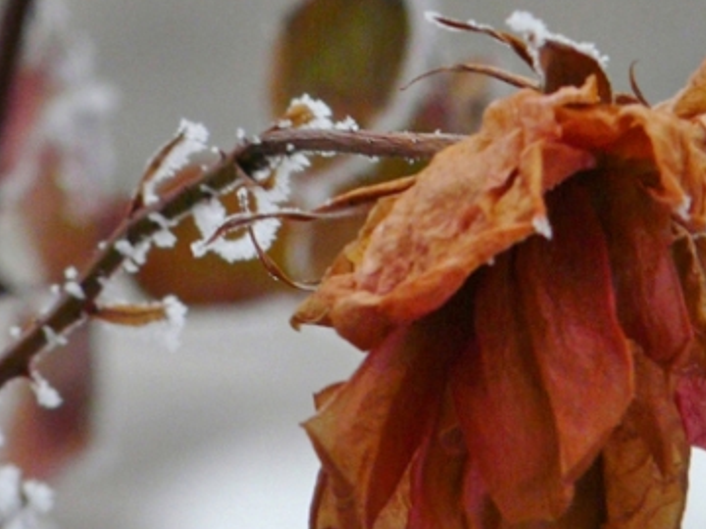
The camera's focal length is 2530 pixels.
How much is the distance from pixel 371,455 to the red-tinged petal located at 577,326? (in inches) -> 0.9 in.
Find the distance between the red-tinged petal located at 577,326 and the camera. (in inches) -> 8.8 in.
Find the depth of the withered rose bloom. (in inches) -> 8.8 in.
How much distance separates the camera from pixel 630,516? (in inches) -> 9.0 in.
